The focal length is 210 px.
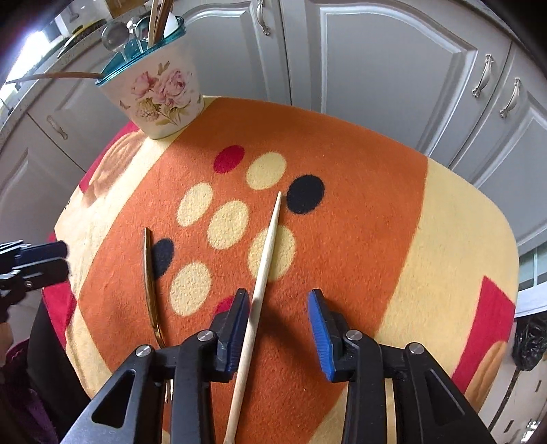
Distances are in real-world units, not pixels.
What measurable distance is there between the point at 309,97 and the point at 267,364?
556mm

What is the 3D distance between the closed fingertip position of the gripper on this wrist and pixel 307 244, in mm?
43

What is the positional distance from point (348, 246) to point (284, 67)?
490 mm

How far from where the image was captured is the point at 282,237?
14.7cm

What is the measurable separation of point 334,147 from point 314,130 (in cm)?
2.9

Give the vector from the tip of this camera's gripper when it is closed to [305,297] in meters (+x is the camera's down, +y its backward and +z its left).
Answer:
(-0.001, -0.001, -0.018)

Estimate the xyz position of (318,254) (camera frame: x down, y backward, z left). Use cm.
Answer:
(0.8, -13.9, -2.8)

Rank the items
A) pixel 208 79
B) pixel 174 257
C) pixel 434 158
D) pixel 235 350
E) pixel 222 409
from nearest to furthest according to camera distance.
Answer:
pixel 235 350 → pixel 222 409 → pixel 174 257 → pixel 434 158 → pixel 208 79

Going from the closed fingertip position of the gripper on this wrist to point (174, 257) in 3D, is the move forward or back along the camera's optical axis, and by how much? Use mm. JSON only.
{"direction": "forward", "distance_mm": 23}

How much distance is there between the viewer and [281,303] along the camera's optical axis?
0.428 ft

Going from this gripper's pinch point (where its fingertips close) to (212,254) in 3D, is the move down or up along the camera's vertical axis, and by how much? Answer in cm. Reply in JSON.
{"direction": "up", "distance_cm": 2.8}

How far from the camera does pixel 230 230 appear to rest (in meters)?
0.154

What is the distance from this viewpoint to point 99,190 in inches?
7.99

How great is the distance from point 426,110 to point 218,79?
58.5 cm

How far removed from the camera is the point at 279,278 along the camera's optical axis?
5.37 inches

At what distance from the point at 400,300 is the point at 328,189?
0.098m

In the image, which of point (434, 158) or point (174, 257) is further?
point (434, 158)

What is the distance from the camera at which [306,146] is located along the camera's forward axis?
174mm

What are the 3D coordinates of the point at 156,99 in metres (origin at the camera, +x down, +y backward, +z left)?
(-0.151, -0.158, 0.126)

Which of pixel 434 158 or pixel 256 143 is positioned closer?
pixel 256 143

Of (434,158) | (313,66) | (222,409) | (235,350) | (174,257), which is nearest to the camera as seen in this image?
(235,350)

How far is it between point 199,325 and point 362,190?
0.157 metres

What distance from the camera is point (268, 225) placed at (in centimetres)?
15.1

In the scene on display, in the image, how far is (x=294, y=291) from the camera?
0.132m

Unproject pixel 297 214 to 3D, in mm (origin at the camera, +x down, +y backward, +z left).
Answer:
(-20, -151, -16)

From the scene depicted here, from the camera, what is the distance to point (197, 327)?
13.1cm
